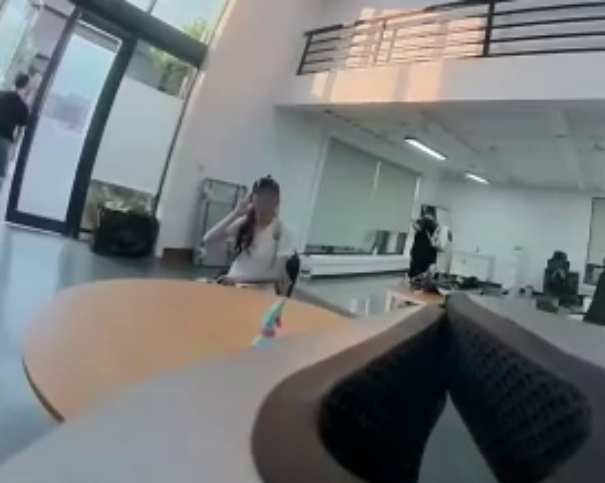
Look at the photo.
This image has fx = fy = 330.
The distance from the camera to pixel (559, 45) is 1.93 meters.
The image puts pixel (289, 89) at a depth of 4.37 meters.
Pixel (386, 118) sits 4.39 meters from the camera.
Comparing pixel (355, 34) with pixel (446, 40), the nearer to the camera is pixel (446, 40).
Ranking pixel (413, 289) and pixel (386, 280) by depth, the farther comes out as pixel (386, 280).
